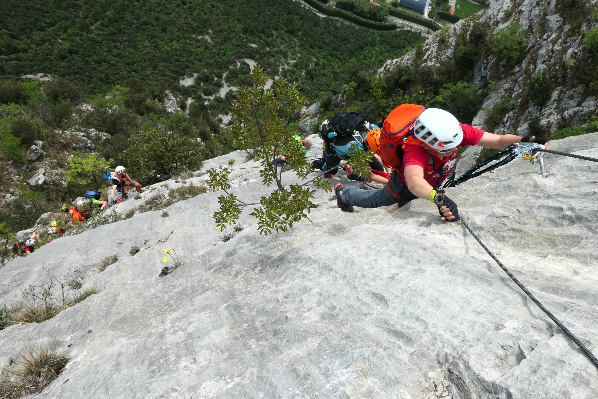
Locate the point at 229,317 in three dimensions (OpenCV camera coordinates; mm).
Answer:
(-722, 1217, 2951)

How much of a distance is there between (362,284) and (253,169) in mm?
9797

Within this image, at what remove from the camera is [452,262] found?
280cm

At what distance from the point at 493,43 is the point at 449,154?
53.4 ft

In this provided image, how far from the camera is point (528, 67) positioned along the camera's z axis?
13562mm

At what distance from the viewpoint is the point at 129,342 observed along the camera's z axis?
2.87 meters

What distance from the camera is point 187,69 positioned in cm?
7338

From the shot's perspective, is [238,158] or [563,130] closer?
[563,130]

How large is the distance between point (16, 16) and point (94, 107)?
67835mm

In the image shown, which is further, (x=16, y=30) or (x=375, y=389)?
(x=16, y=30)

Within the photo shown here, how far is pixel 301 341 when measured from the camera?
7.72 ft

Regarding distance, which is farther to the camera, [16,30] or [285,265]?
[16,30]

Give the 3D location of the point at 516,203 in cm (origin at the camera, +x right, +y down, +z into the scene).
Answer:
(273, 5, 359)

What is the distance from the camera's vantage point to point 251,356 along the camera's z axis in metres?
2.38

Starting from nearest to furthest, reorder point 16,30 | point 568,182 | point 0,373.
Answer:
point 0,373, point 568,182, point 16,30

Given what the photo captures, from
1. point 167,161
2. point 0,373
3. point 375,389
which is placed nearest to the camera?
point 375,389

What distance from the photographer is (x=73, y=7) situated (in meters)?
78.9

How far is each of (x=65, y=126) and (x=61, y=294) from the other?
28.2m

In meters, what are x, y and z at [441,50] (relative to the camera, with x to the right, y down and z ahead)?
(8.95, -9.37, 17.95)

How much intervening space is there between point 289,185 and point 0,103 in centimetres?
4353

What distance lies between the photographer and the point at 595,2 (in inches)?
468

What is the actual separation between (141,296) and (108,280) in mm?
1633

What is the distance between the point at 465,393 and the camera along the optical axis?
5.43 ft
